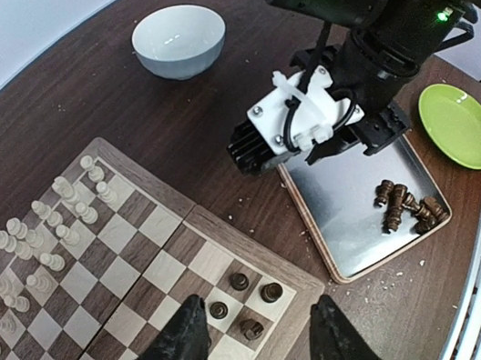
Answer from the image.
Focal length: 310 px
Operator: how much distance between gripper fingers and the green plate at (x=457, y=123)
Reply in plain English.
Robot: Distance from the fingertips to the green plate: 434 mm.
Operator: How far off is the white bowl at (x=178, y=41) from the fingertips in each gripper direction? Reply in plain English.
Robot: The gripper-frame move from the fingertips to the white bowl is 114 mm left, 61 mm up and 365 mm forward.
Operator: Whether the board at (x=149, y=250) is to the gripper's right.
Robot: No.
Operator: how far till the fingertips are even with the metal tray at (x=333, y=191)
Reply in plain English.
Robot: The forward distance from the fingertips along the gripper's axis to the metal tray is 218 mm.
